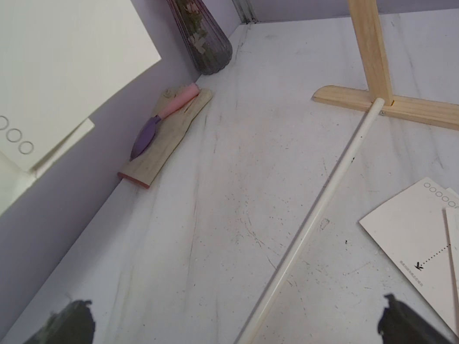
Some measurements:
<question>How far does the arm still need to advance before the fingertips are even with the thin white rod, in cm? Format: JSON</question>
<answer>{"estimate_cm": 16.3}</answer>
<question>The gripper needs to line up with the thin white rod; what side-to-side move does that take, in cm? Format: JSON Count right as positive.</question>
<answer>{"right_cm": 2.6}</answer>
